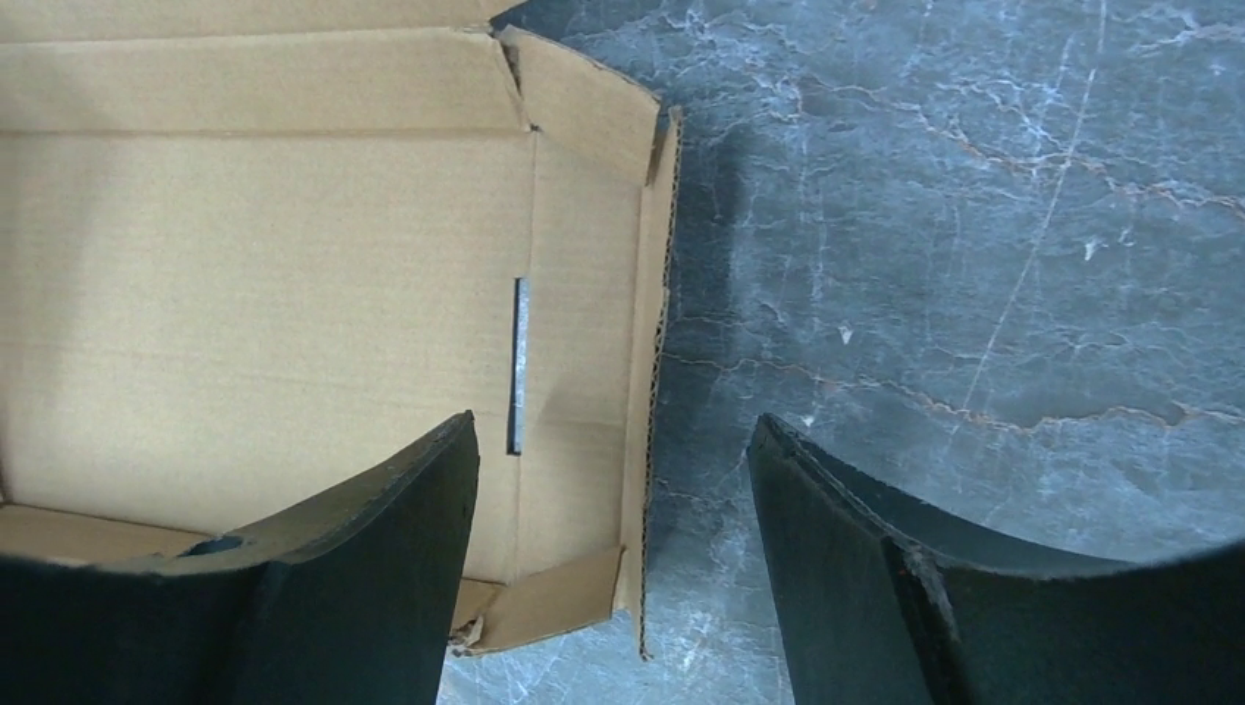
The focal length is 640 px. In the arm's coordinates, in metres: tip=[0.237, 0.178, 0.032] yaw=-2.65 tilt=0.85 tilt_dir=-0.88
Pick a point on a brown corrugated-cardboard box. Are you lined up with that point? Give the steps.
Brown corrugated-cardboard box: pixel (300, 169)
Where the gripper would land if lowered vertically: (631, 412)
Offset right in the picture ~ -0.101 m
Offset up in the picture ~ 0.070 m
Picture right, in the arm's axes = (cos(yaw), sin(yaw)) = (cos(-2.65), sin(-2.65)) = (-0.882, -0.472)
Picture up, in the arm's axes = (-sin(yaw), cos(yaw)) = (0.472, -0.882)
Move = offset right * picture right + offset up * picture up = -0.101 * (-0.882, -0.472) + 0.070 * (0.472, -0.882) = (0.122, -0.014) m
New position = tip + move = (0.237, 0.178) + (0.122, -0.014) = (0.359, 0.164) m
Length of the move = sqrt(0.122**2 + (-0.014)**2) = 0.123 m
Lined up (within 0.02 m)? 0.123 >= 0.02, so no
